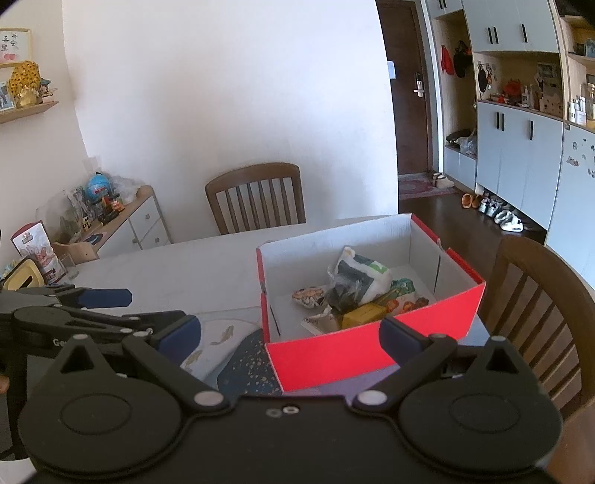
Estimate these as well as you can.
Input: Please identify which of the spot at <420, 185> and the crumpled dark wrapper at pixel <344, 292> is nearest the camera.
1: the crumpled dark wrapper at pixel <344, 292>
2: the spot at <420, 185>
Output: 1
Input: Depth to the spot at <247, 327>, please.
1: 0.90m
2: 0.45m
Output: 2
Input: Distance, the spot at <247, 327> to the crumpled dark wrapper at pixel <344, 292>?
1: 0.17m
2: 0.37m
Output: 1
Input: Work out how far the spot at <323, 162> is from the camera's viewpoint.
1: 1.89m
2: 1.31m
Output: 2
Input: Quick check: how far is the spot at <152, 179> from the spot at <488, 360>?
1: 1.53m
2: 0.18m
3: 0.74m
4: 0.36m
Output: 1
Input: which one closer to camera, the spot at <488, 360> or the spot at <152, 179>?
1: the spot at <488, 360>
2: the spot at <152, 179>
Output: 1
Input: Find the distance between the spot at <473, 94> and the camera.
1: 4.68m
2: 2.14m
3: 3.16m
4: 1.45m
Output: 2
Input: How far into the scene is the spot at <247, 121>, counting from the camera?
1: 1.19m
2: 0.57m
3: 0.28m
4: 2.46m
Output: 1
